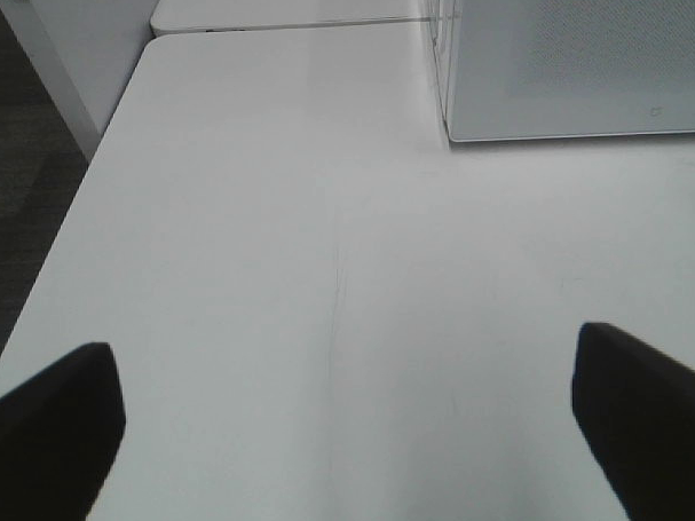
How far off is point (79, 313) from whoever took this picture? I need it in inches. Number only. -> 18.0
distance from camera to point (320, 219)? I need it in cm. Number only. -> 50.1
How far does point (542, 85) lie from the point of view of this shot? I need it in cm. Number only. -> 47.7
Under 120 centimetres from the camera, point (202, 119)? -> yes
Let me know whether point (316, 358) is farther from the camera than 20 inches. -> no
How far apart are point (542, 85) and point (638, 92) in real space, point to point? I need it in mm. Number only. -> 84
